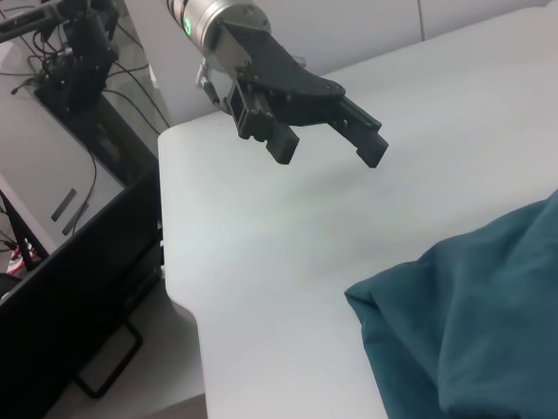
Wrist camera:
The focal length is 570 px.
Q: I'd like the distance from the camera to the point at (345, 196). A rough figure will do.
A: 22 inches
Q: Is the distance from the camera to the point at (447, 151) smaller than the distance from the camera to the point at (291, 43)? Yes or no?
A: yes
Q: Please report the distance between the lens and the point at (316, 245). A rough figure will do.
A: 20 inches
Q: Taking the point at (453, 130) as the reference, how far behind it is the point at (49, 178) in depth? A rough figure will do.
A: 42 inches
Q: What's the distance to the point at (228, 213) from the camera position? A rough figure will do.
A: 24 inches
